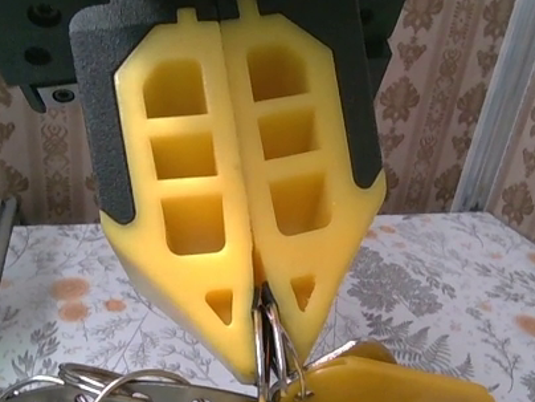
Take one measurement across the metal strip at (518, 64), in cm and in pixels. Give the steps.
True size ~ 5.2 cm
Endpoints: (500, 58), (532, 70)
Size in the image = sqrt((532 - 500)**2 + (70 - 58)**2) = 34 px
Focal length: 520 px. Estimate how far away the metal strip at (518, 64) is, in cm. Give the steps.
Distance from the camera = focal length * true size / size in the image = 520 * 5.2 / 34 = 79.5 cm
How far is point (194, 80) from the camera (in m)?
0.092
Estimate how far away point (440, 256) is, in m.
0.681
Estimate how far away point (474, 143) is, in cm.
85.7
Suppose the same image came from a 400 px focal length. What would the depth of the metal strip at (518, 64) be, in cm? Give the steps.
Distance from the camera = focal length * true size / size in the image = 400 * 5.2 / 34 = 61.2 cm
